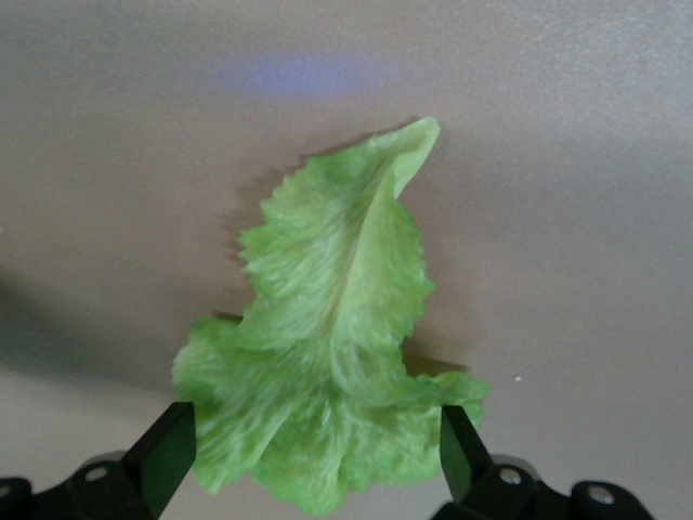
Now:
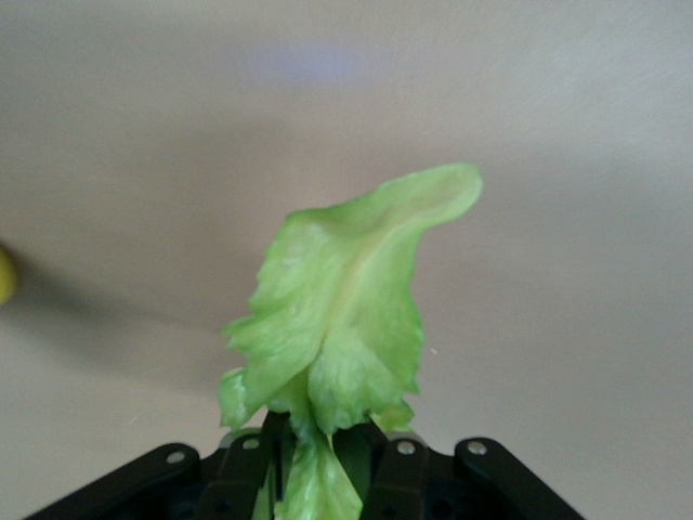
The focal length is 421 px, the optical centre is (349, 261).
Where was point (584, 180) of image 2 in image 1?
out of view
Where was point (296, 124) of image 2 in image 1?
[342, 52]
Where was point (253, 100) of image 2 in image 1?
[279, 15]
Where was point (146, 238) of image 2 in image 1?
[129, 229]
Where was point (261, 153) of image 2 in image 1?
[290, 99]
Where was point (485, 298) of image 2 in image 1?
[597, 307]
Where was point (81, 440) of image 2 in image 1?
hidden
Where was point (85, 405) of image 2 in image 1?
[60, 448]
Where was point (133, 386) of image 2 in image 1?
[121, 424]
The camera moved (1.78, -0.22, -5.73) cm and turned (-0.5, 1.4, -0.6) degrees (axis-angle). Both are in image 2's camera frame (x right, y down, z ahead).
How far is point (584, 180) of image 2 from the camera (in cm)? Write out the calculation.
In image 1: out of view, so can't triangulate
Estimated depth ~ 18.2 cm
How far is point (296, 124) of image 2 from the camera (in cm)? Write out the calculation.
In image 1: (342, 52)
Lens distortion: small
Without the rotation = (342, 52) rotated by (0.5, -1.4, 0.6) degrees = (334, 47)
Disparity in y = 47 - 124 = -77 px
Pixels from centre = 47 - 261 = -214 px
Depth = (focal length * move down - pixels from centre * move ahead) / disparity = (421 * (-0.22) - (-214) * (-5.73)) / (-77) = (-92.62 - 1226.22) / (-77) = -1318.84 / (-77) = 17.1 cm
